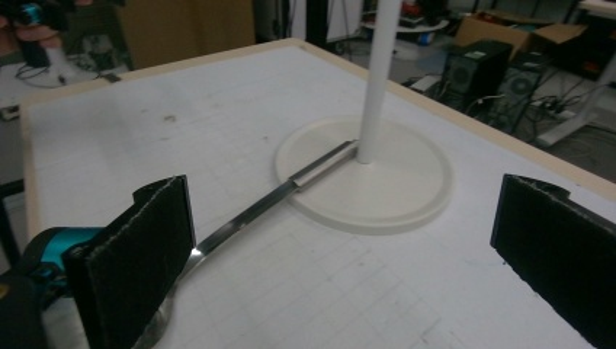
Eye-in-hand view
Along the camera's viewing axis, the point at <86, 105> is 50 cm out.
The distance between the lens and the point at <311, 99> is 52 cm.
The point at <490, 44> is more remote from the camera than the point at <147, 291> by 161 cm.
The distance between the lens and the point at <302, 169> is 34 cm.
